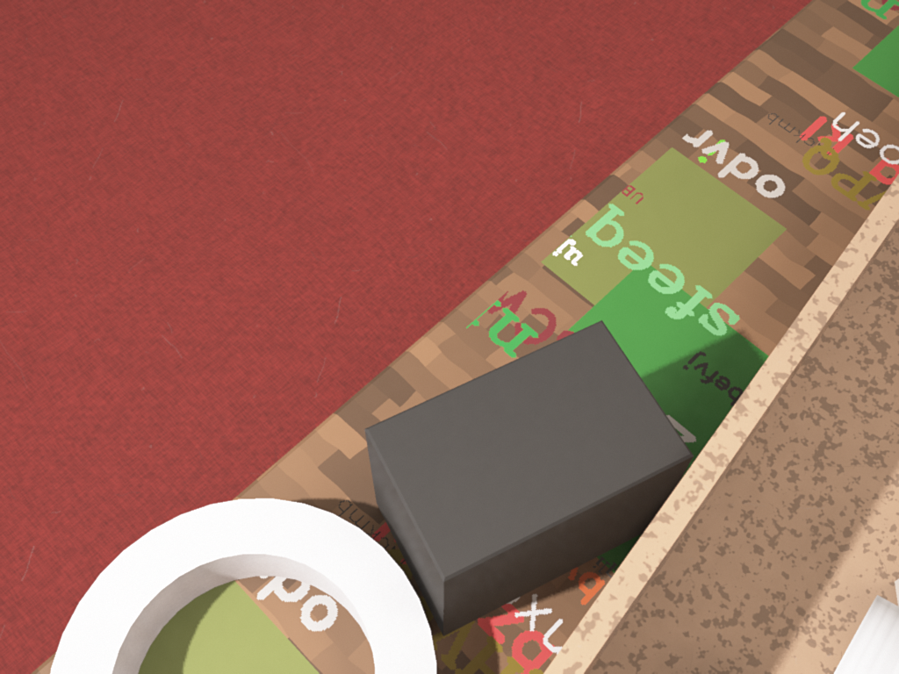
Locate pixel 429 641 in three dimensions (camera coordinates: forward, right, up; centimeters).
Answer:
(30.3, -0.6, -8.9)

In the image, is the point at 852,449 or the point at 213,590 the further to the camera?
the point at 852,449

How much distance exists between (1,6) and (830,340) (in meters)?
1.277

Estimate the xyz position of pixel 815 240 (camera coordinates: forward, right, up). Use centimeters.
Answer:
(40.2, 14.2, 3.8)

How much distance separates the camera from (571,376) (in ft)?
0.991

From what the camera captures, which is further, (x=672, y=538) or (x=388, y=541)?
(x=388, y=541)

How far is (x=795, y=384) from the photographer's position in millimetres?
368

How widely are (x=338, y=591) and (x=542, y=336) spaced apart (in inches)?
4.77

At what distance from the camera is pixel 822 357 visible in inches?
14.69

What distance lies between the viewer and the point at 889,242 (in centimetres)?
39.8

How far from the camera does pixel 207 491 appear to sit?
1.021m

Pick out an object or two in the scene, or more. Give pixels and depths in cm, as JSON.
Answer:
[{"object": "box", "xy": [523, 474], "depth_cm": 28.7}]

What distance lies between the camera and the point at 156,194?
1196 mm

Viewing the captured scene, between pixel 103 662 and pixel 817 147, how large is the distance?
32.8cm

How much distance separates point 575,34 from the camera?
1323 millimetres

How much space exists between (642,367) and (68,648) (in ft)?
0.689

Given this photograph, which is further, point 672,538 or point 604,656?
point 604,656

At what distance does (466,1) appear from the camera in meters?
1.351
